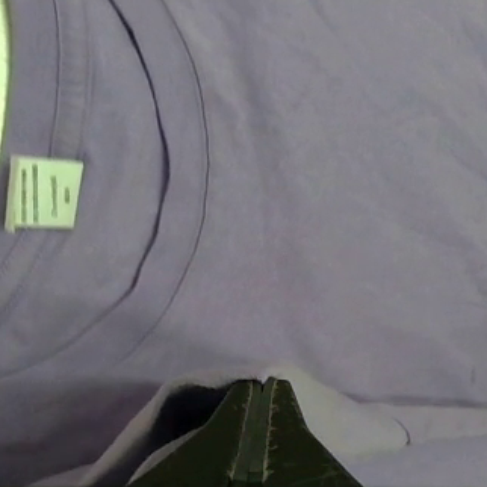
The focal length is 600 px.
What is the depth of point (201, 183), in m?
0.26
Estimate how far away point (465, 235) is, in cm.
37.9
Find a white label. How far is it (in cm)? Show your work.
Pixel: (43, 195)
Edges: (41, 228), (46, 157)
Apparent size = √((46 - 41)² + (228 - 157)²) = 71 px
Physical size ≈ 2.6 cm
Distance = focal length × physical size / apparent size = 600 × 2.6 / 71 = 22.0 cm
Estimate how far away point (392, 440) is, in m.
0.36
